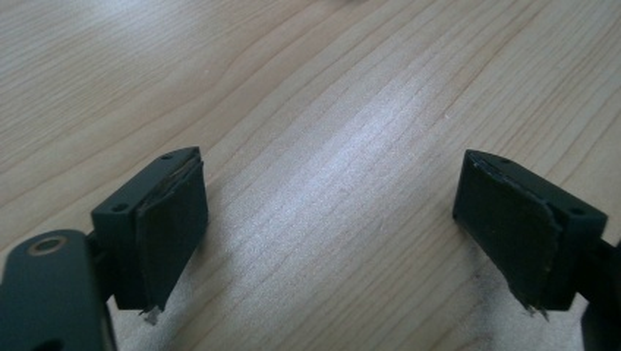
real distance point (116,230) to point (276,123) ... 68 mm
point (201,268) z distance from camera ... 95 mm
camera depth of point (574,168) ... 111 mm
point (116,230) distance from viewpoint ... 61 mm
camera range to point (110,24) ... 134 mm
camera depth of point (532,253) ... 69 mm
